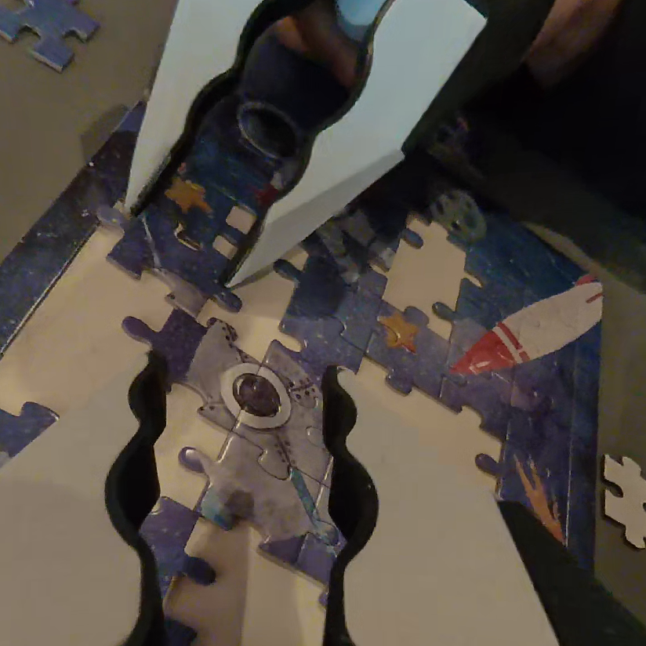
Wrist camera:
Report the depth value at the surface at column 441, row 211.
a: 0.288 m b: 0.132 m c: 0.195 m
a
How far does the surface at column 9, row 569 lie from the point of view of this shot?
a: 0.073 m b: 0.033 m
a
Tell me how far into the scene the surface at column 357, row 227 sits, measured from the camera.
a: 0.253 m b: 0.117 m c: 0.054 m
a
Give an estimate of the distance between the surface at column 357, row 227 and the surface at column 227, row 401.
a: 0.101 m b: 0.025 m c: 0.204 m d: 0.050 m
a
Please report the distance between the lens and the surface at column 227, row 401.
a: 0.180 m b: 1.818 m c: 0.840 m d: 0.388 m
a
How far from the surface at column 440, row 494 is the surface at column 441, row 211?
a: 0.124 m b: 0.209 m c: 0.074 m d: 0.044 m
b
